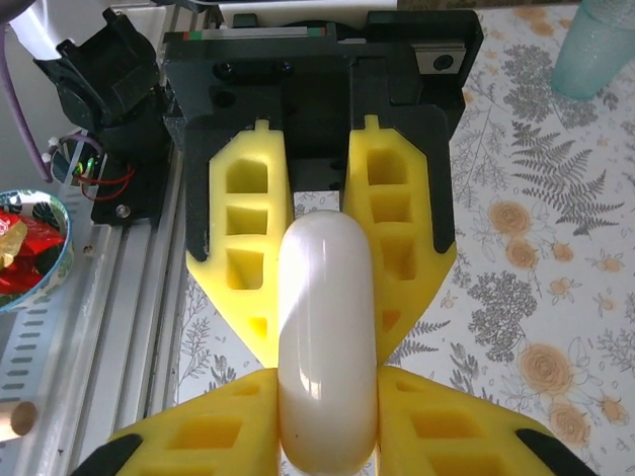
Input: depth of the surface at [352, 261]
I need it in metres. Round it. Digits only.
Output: 0.09
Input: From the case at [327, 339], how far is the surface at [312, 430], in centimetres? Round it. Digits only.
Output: 2
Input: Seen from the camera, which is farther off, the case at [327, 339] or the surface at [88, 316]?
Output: surface at [88, 316]
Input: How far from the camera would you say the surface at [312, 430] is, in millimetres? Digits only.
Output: 77
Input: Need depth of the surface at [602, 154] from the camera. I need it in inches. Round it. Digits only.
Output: 17
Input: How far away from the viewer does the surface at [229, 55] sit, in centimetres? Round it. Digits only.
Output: 11
